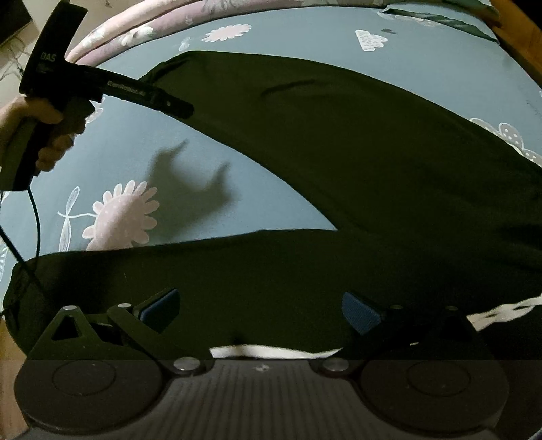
Which is at less depth: the spot at (367, 407) or the spot at (402, 194)?
Of the spot at (402, 194) and the spot at (367, 407), the one nearer the lens is the spot at (367, 407).
How far are the trousers at (372, 152) and the spot at (402, 194) from each other?
Between the trousers at (372, 152) and the spot at (402, 194), the distance is 2.2 inches.
i need the depth for the trousers at (372, 152)
The depth at the trousers at (372, 152) is 9.4 inches.
Is the distance from the camera to the spot at (200, 284) smaller than the distance from the camera to the spot at (109, 241)? (yes/no)
Yes.
